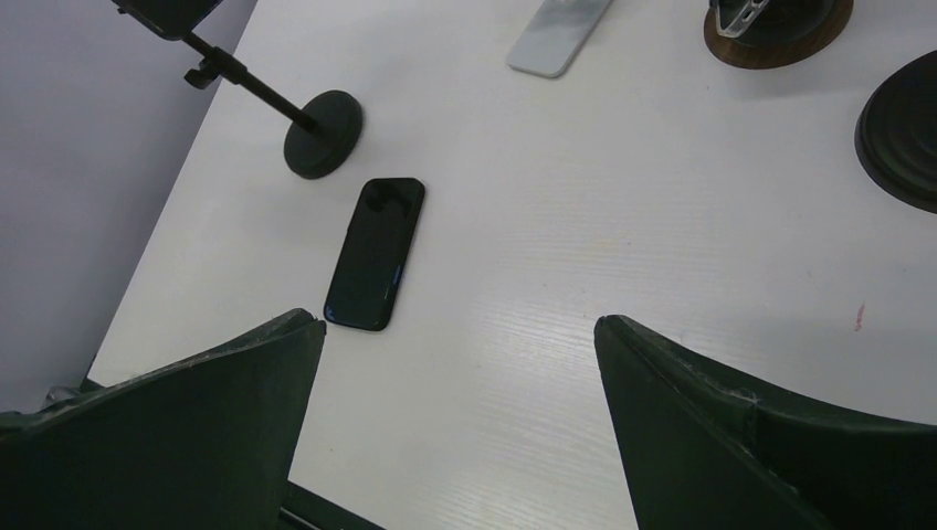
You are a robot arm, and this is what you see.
Please indicate whether the robot's gripper is to the left or right of the black round disc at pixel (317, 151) in the image.
[A] left [B] right
[B]
If the robot moves its gripper to the left, does the gripper head toward the black phone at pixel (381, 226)?
[A] Yes [B] No
[A]
